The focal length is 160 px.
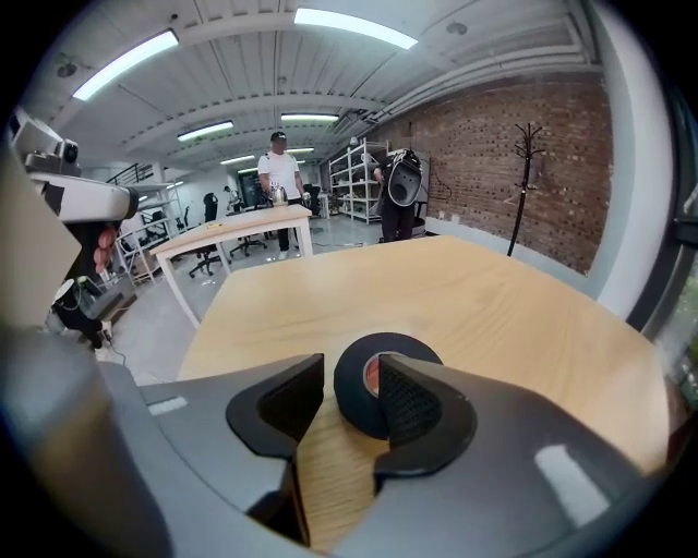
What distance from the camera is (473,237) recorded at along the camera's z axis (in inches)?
85.30

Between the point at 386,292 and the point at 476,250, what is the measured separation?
12.19 inches

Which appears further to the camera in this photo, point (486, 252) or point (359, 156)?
point (359, 156)

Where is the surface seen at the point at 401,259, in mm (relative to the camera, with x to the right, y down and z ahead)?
(99, -34, 315)

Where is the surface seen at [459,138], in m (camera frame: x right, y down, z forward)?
(1.643, -2.102, 1.789)

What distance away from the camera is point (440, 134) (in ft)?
6.71

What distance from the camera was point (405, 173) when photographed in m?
1.34

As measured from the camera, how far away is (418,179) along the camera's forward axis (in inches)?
53.64

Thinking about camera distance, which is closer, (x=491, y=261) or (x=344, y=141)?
(x=491, y=261)

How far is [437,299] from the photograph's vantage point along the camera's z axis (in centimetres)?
20.1

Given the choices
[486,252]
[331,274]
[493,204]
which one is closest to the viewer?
[331,274]

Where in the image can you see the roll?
(363, 377)

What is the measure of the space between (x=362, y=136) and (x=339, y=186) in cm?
169.6

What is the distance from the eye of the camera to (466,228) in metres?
2.25

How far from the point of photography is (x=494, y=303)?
17.9 cm

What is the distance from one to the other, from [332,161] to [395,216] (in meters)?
4.57

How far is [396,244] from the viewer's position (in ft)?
1.30

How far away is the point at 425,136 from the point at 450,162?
0.78 metres
